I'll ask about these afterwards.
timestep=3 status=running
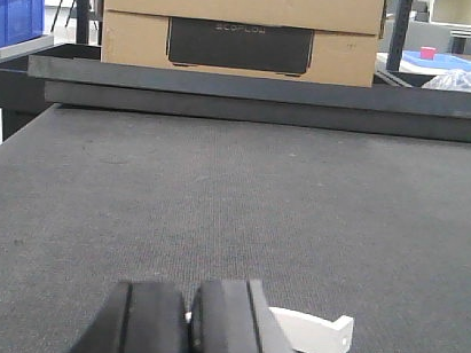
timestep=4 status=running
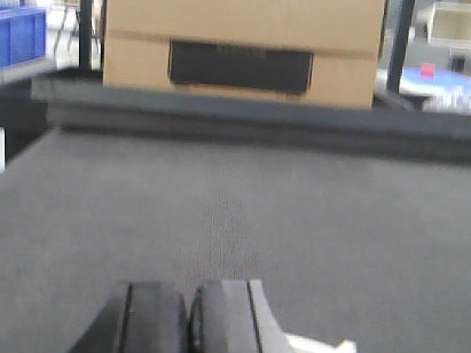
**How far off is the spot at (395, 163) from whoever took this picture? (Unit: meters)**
0.944 m

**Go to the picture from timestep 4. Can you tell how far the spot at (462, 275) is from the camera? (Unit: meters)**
0.572 m

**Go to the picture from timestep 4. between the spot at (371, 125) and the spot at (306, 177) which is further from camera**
the spot at (371, 125)

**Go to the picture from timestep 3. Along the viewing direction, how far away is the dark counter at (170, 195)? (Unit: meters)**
0.631 m

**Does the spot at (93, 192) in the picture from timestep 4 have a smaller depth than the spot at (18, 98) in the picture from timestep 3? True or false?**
true

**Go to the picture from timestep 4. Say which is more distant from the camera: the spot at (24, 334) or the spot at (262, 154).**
the spot at (262, 154)

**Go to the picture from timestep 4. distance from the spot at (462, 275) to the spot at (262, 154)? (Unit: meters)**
0.412 m

